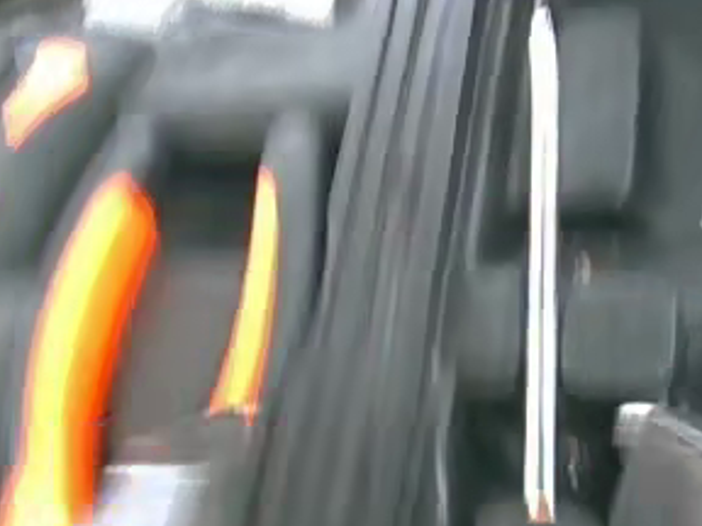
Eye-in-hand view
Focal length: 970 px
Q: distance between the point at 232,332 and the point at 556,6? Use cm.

8.7 centimeters

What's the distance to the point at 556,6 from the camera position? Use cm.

18.5 centimeters

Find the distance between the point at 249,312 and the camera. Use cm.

15.0 centimeters

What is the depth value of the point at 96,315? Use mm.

156 millimeters

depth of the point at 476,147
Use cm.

16.2 centimeters

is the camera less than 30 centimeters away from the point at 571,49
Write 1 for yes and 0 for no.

1

